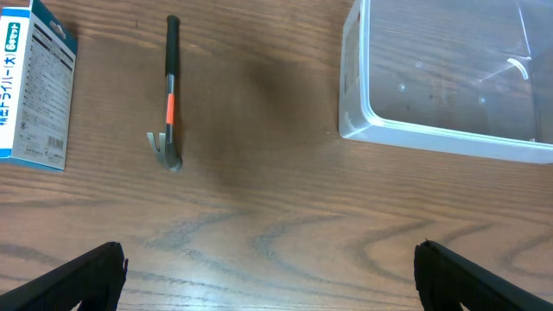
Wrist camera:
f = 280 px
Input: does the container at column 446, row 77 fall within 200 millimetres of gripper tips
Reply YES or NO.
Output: NO
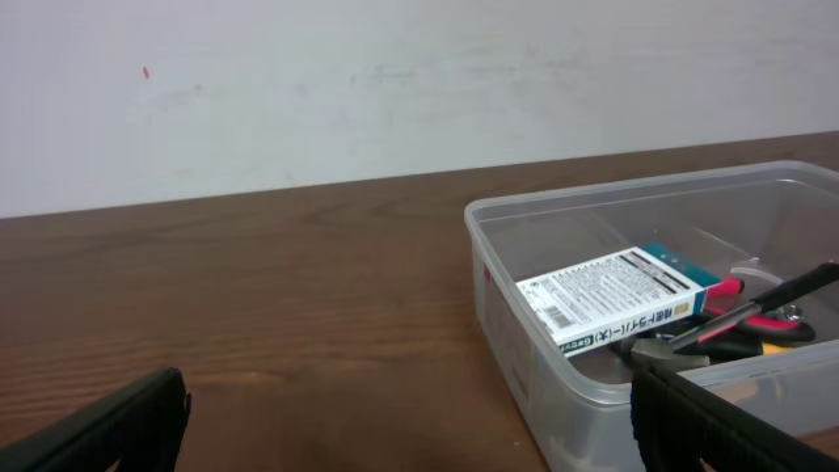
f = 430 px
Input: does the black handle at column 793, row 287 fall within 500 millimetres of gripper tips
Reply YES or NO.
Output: YES
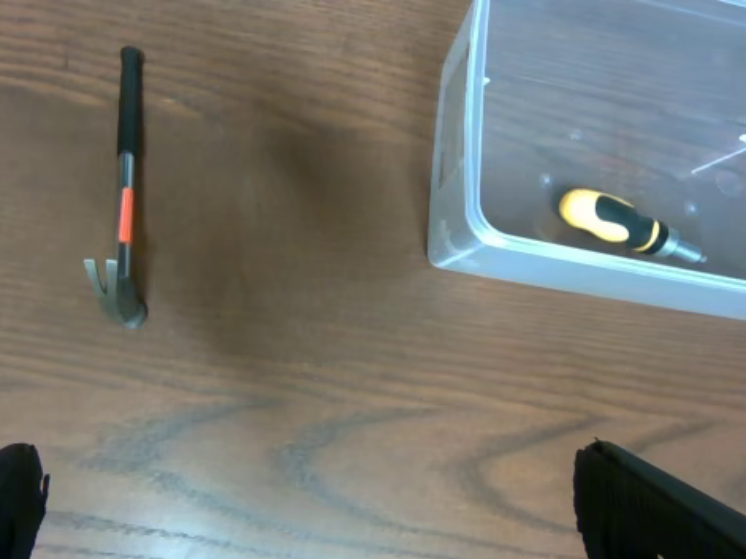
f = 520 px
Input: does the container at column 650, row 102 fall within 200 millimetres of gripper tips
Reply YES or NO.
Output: NO
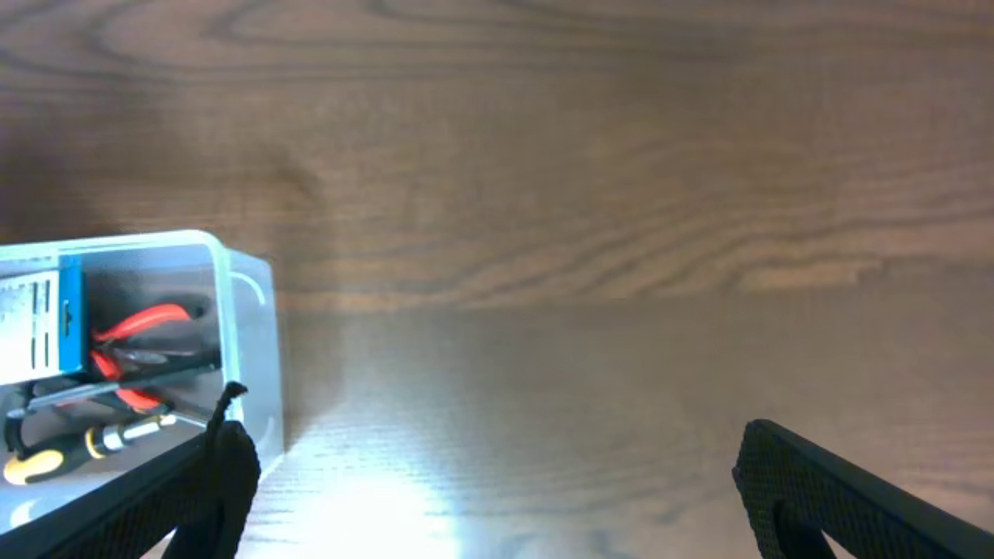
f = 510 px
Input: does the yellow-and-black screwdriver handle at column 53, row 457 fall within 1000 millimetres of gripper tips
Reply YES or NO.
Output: YES
